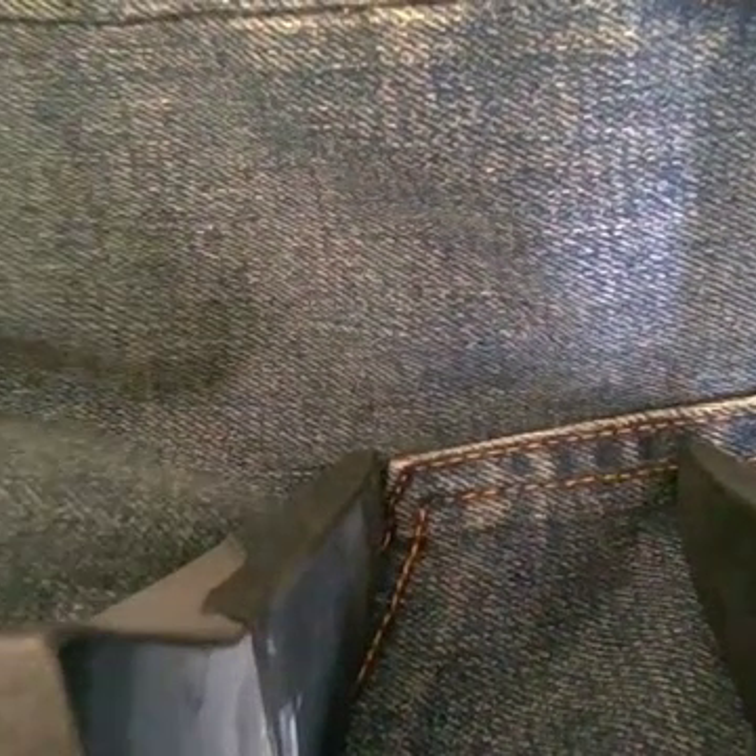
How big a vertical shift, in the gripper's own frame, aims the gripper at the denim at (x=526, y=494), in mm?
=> In the eye-in-hand camera, the up/down gap between the gripper's aim and the denim at (x=526, y=494) is 1 mm up.
